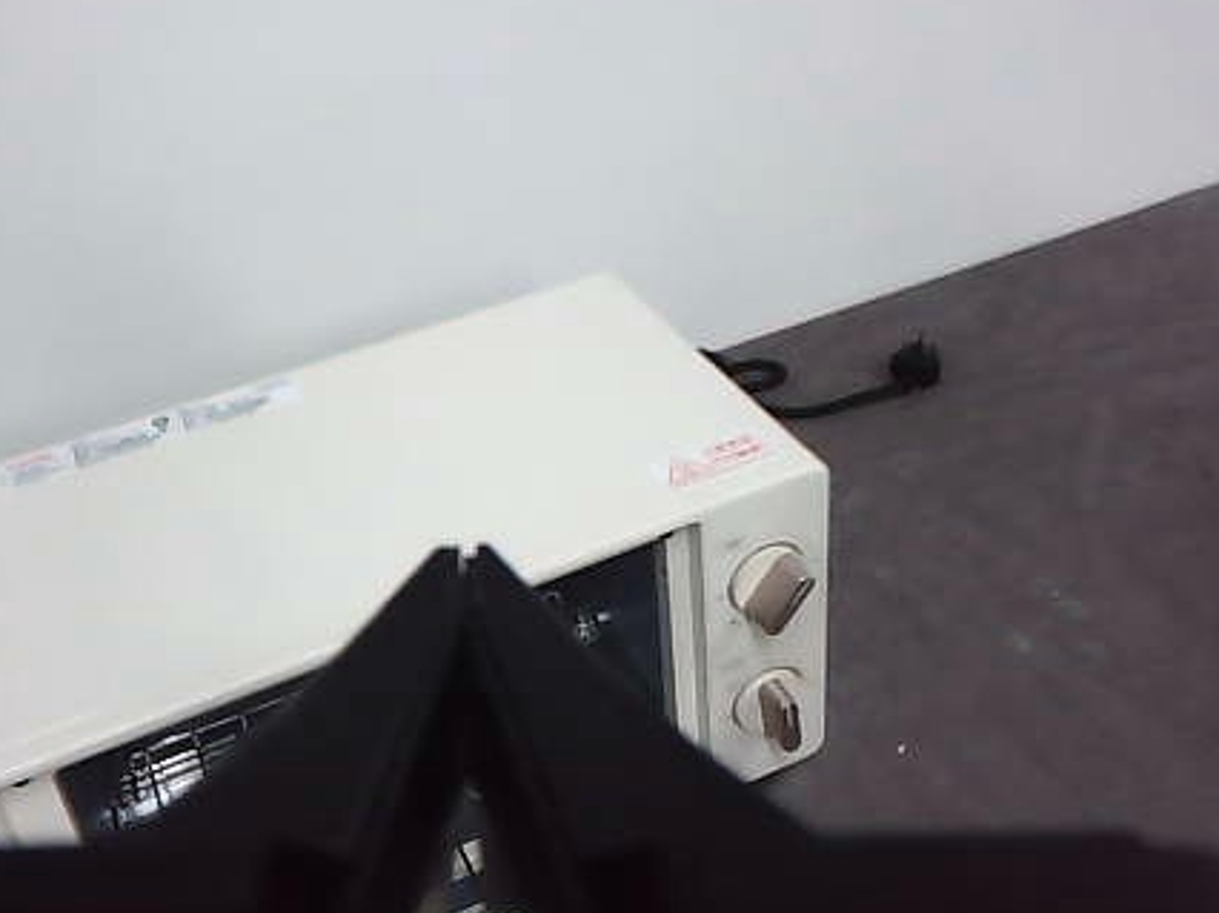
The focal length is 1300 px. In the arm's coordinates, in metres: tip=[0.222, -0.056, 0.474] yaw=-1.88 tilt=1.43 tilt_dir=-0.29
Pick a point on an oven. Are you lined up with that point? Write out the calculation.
Oven: at (387, 530)
Going straight down, the gripper lands: below the picture
Offset right in the picture ≈ -0.065 m
Offset up in the picture ≈ 0.346 m
Picture right, in the arm's axes = (cos(yaw), sin(yaw)) = (cos(-1.88), sin(-1.88)) = (-0.304, -0.953)
Picture up, in the arm's axes = (-sin(yaw), cos(yaw)) = (0.953, -0.304)
Move = offset right * picture right + offset up * picture up = -0.065 * (-0.304, -0.953) + 0.346 * (0.953, -0.304) = (0.349, -0.043) m
Target = tip + move = (0.222, -0.056) + (0.349, -0.043) = (0.571, -0.099) m
Length of the move = sqrt(0.349^2 + (-0.043)^2) = 0.352 m
Lined up (within 0.02 m)? 0.352 >= 0.02, so no
